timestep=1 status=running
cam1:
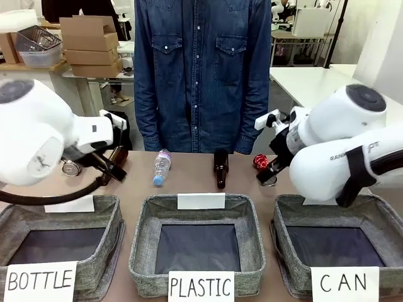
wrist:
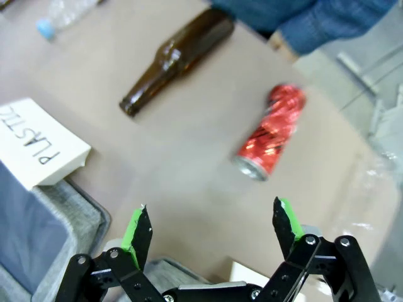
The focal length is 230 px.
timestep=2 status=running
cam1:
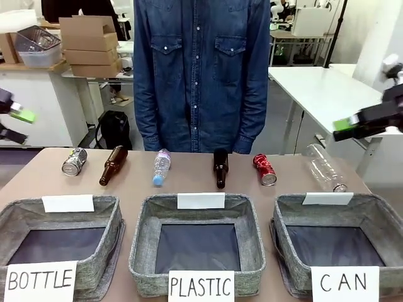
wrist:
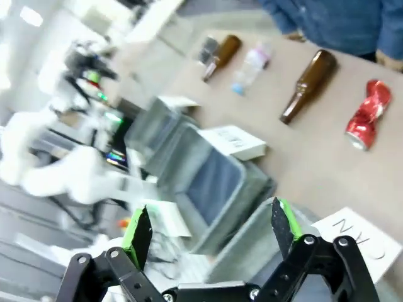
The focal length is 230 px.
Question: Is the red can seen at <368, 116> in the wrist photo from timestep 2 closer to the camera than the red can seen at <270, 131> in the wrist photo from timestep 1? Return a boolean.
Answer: false

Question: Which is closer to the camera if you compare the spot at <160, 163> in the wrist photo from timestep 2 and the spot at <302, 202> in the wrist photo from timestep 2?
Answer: the spot at <302, 202> in the wrist photo from timestep 2

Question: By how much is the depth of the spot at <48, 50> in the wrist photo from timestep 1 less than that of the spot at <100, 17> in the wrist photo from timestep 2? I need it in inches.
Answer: 122.8 inches

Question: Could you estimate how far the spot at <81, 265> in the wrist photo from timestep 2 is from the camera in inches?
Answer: about 3.4 inches

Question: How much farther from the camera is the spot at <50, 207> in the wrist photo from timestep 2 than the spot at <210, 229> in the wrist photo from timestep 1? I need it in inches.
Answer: 77.8 inches

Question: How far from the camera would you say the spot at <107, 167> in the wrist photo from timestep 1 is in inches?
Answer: about 10.4 inches

